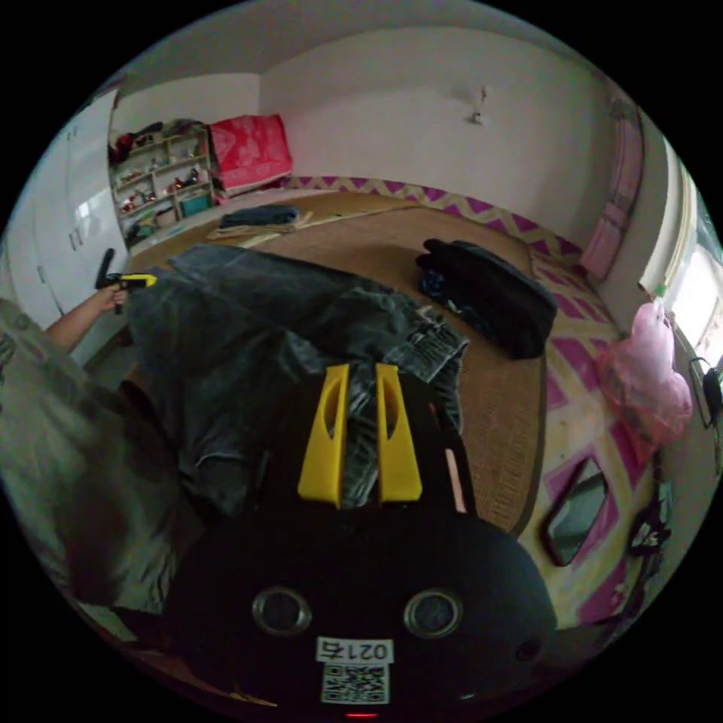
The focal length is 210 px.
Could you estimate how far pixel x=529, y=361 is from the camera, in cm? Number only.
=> 46.6
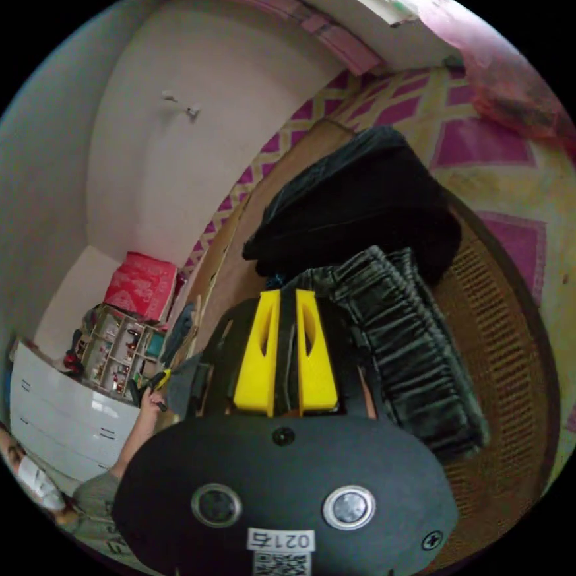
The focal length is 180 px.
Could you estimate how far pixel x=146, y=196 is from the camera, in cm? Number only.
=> 229.8
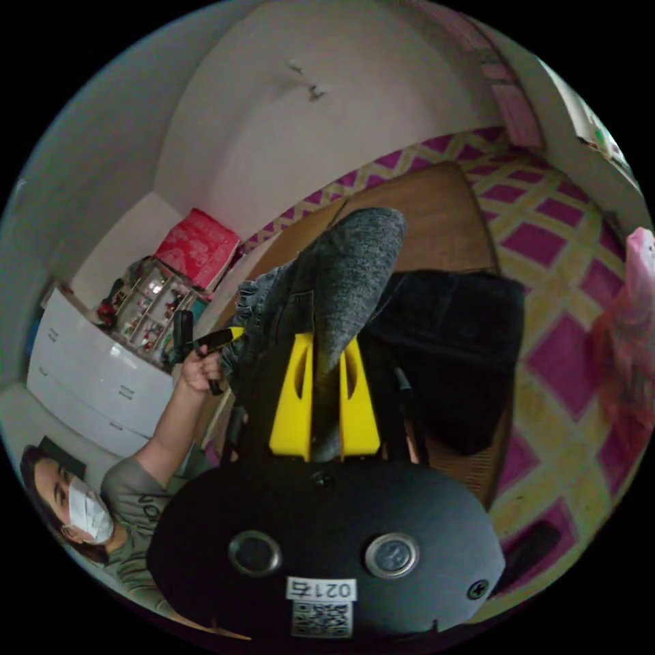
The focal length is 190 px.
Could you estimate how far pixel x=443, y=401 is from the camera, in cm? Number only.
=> 32.2
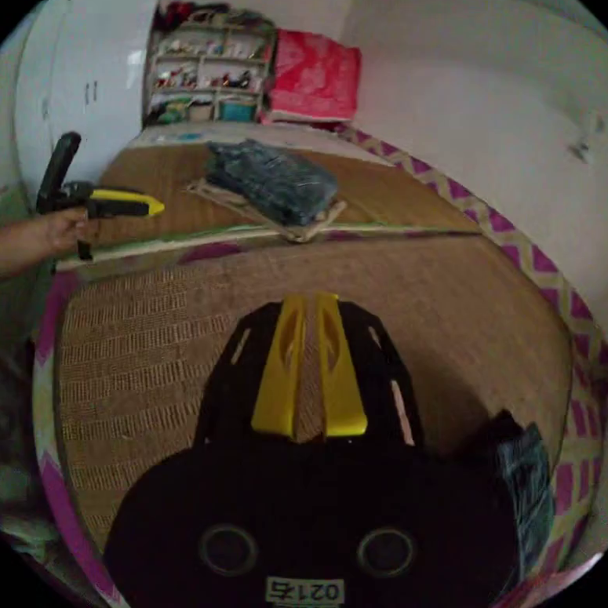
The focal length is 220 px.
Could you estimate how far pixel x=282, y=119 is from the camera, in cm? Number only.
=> 250.5
